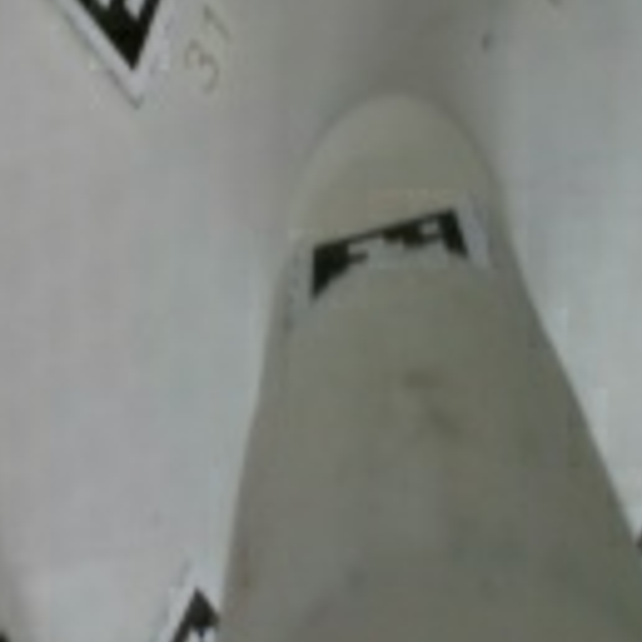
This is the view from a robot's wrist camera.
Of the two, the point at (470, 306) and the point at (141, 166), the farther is the point at (141, 166).
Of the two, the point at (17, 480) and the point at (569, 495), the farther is the point at (17, 480).
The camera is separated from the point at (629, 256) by 14.4 cm.
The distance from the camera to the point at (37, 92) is 14.7 cm.
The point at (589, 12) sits 13.7 cm from the camera.
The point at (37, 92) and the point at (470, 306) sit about 9.8 cm from each other.
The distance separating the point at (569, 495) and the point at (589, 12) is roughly 8.7 cm.
